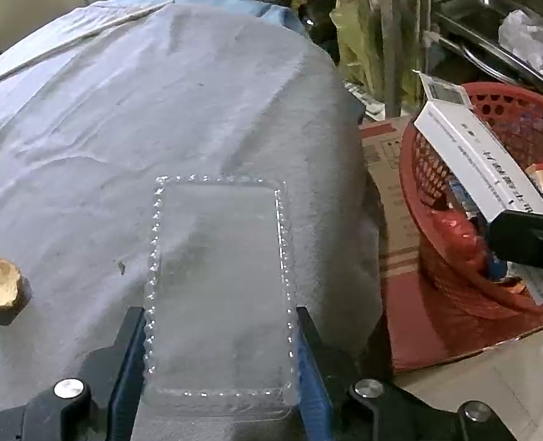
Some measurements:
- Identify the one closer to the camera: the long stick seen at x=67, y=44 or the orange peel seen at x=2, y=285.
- The orange peel
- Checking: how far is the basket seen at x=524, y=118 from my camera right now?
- 340 mm
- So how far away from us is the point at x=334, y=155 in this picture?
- 261 mm
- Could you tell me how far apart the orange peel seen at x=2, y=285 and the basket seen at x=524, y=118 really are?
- 523 mm
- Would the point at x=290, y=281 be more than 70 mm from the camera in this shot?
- Yes
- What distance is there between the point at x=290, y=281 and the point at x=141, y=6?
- 544 mm
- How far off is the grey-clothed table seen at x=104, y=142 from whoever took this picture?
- 324 mm
